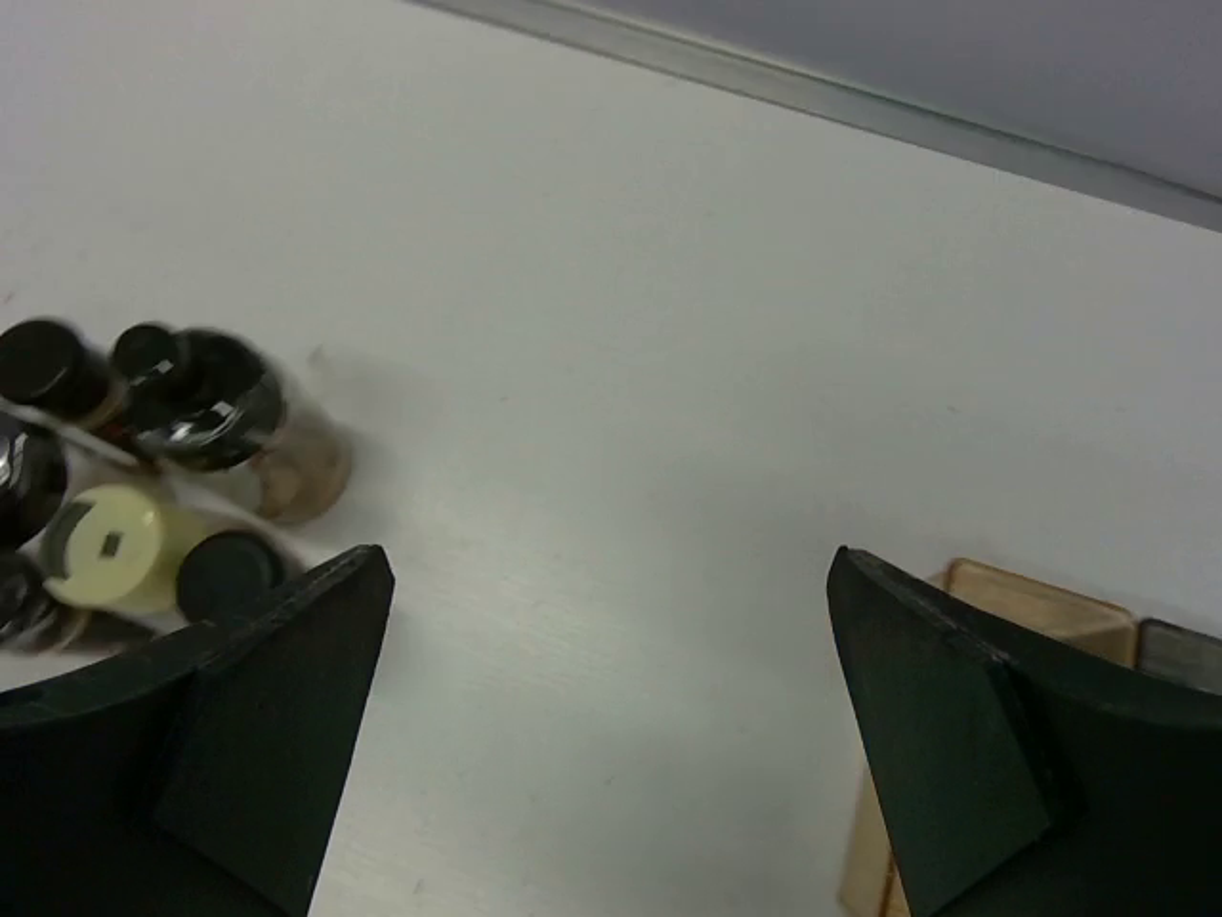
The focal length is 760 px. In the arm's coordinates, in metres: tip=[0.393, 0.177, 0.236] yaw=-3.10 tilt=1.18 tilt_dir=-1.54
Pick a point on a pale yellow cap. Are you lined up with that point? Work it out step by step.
Pale yellow cap: at (117, 543)
Going straight down, the gripper lands at: (609, 647)
Gap right in the picture: about -0.185 m
Gap up in the picture: about 0.031 m
Picture right, in the arm's axes = (cos(yaw), sin(yaw)) = (cos(-3.10), sin(-3.10)) = (-0.999, -0.042)
Picture up, in the arm's axes = (-sin(yaw), cos(yaw)) = (0.042, -0.999)
Move = gap right * picture right + gap up * picture up = -0.185 * (-0.999, -0.042) + 0.031 * (0.042, -0.999) = (0.186, -0.023) m
Target = tip + move = (0.393, 0.177) + (0.186, -0.023) = (0.579, 0.154) m
Length of the move = sqrt(0.186^2 + (-0.023)^2) = 0.187 m
Lined up (within 0.02 m)? 0.187 >= 0.02, so no
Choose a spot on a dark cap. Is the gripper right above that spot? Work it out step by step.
Dark cap: at (231, 568)
Going straight down, the gripper lands at: (609, 647)
Gap right in the picture: about -0.140 m
Gap up in the picture: about 0.022 m
Picture right, in the arm's axes = (cos(yaw), sin(yaw)) = (cos(-3.10), sin(-3.10)) = (-0.999, -0.042)
Picture up, in the arm's axes = (-sin(yaw), cos(yaw)) = (0.042, -0.999)
Move = gap right * picture right + gap up * picture up = -0.140 * (-0.999, -0.042) + 0.022 * (0.042, -0.999) = (0.141, -0.016) m
Target = tip + move = (0.393, 0.177) + (0.141, -0.016) = (0.534, 0.161) m
Length of the move = sqrt(0.141^2 + (-0.016)^2) = 0.142 m
Lined up (within 0.02 m)? 0.142 >= 0.02, so no
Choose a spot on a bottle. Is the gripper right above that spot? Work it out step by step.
Bottle: at (218, 415)
Going straight down, the gripper lands at: (609, 647)
Gap right in the picture: about -0.152 m
Gap up in the picture: about 0.080 m
Picture right, in the arm's axes = (cos(yaw), sin(yaw)) = (cos(-3.10), sin(-3.10)) = (-0.999, -0.042)
Picture up, in the arm's axes = (-sin(yaw), cos(yaw)) = (0.042, -0.999)
Move = gap right * picture right + gap up * picture up = -0.152 * (-0.999, -0.042) + 0.080 * (0.042, -0.999) = (0.155, -0.074) m
Target = tip + move = (0.393, 0.177) + (0.155, -0.074) = (0.548, 0.103) m
Length of the move = sqrt(0.155^2 + (-0.074)^2) = 0.172 m
Lined up (within 0.02 m)? 0.172 >= 0.02, so no
